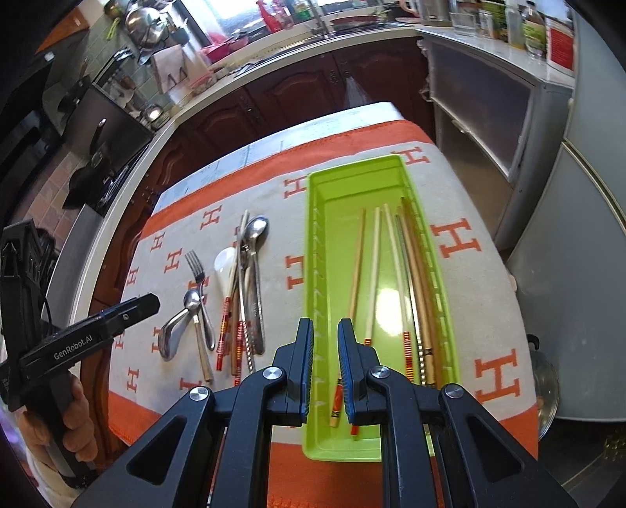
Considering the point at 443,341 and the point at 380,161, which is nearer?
the point at 443,341

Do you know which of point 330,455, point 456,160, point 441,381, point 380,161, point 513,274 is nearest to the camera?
point 330,455

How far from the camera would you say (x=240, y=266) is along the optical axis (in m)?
0.295

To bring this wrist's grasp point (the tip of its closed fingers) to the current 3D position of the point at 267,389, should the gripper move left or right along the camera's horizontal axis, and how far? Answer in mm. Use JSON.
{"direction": "left", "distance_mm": 19}

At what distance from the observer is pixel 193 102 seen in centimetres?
81.1

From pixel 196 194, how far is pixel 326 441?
1.705ft

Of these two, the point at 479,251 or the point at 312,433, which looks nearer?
the point at 312,433

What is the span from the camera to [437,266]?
0.584 ft

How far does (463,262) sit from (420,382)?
0.414 feet

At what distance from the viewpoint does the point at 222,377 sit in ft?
0.800

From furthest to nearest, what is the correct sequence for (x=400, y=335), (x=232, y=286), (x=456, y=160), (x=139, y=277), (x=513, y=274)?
1. (x=456, y=160)
2. (x=513, y=274)
3. (x=139, y=277)
4. (x=232, y=286)
5. (x=400, y=335)

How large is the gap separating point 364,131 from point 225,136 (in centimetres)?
81.3

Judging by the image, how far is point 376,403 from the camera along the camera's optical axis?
0.229ft

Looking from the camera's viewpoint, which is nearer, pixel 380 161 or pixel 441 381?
pixel 441 381

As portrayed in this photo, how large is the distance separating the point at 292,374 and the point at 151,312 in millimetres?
161

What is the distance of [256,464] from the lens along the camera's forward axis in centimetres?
4.1

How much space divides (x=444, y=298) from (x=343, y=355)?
0.110m

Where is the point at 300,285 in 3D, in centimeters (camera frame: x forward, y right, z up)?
(26.7, -2.6, -1.9)

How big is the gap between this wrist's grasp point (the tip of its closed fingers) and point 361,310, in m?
0.107

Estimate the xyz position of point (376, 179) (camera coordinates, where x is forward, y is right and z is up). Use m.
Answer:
(0.282, 0.067, 0.111)

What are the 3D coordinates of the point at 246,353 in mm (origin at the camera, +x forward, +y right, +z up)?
(246, -86, -94)

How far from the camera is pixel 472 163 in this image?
70.6 cm

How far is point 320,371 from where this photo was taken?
19.5cm

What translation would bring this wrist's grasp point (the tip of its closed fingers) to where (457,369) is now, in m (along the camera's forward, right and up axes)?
(0.009, 0.092, -0.034)

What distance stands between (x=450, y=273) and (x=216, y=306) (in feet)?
0.934

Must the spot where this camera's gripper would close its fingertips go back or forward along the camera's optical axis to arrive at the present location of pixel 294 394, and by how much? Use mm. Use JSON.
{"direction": "back", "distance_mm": 58}

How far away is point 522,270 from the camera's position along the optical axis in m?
0.556
